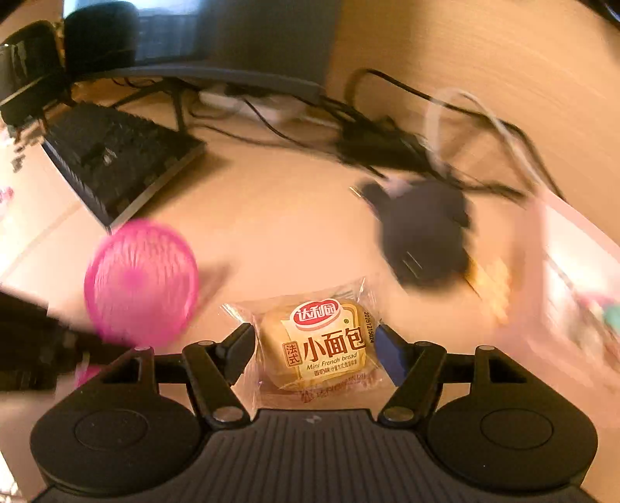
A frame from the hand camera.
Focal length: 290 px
Prompt: Estimate how far from the lens the surface at x=365, y=350 is. Give it in mm. Roughly is fine.
Response: ~135 mm.

Prompt: How far off is the bread packet @ x=324, y=344 from the surface at x=365, y=350? Give it in mm. Roughly is fine.
Response: ~20 mm.

Prompt: Given the surface at x=351, y=23 and the bread packet @ x=324, y=344, return the one closer to the camera.
Response: The bread packet @ x=324, y=344.

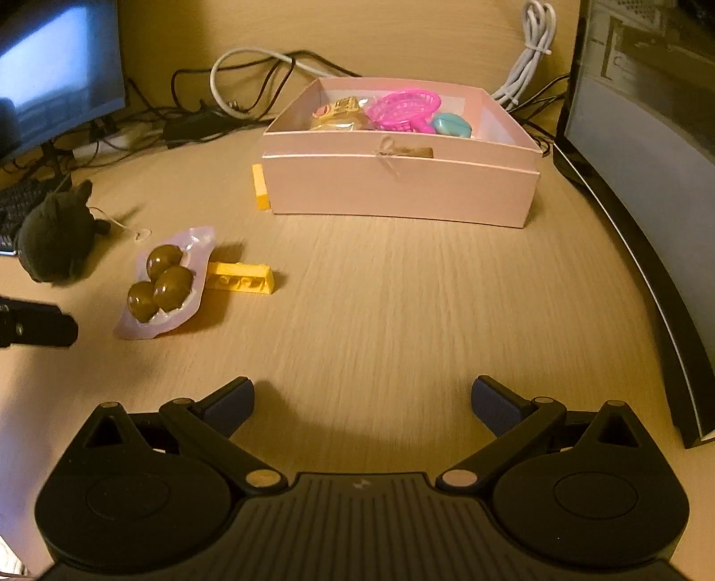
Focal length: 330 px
Prompt: Estimate how far from the lens the short yellow brick @ x=240, y=278 is. Give it in mm. Roughly is fine.
Response: ~197 mm.

Prompt: How far off is the pink box @ x=402, y=179 from the short yellow brick @ x=240, y=278? Give it in mm. Roughly is fine.
Response: ~124 mm.

Prompt: Given the pink basket @ x=405, y=110 and the surface at x=438, y=459, return the one closer to the camera.
Response: The surface at x=438, y=459.

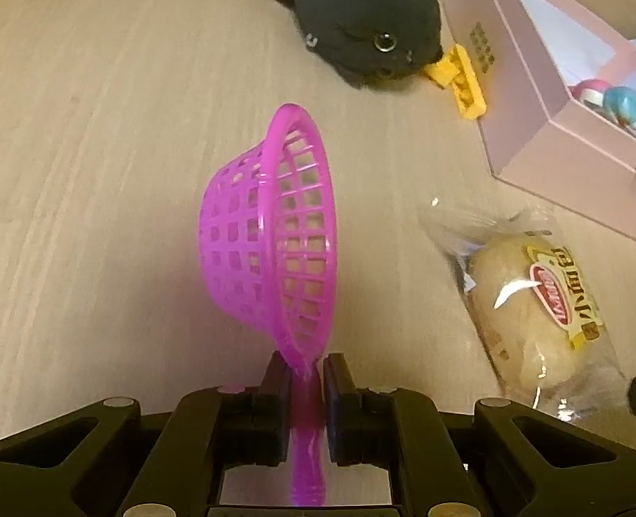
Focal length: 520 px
Prompt: Estimate how far from the lens the surface at x=398, y=132 is. Give it in mm. Roughly is fine.
Response: ~261 mm.

Prompt: How far off is the surface at x=563, y=440 from the dark plush toy @ x=369, y=14? Give it in mm. Roughly is fine.
Response: ~208 mm.

Prompt: Given the dark plush toy @ x=369, y=14 and the surface at x=179, y=315, return the one closer to the camera.
Response: The surface at x=179, y=315.

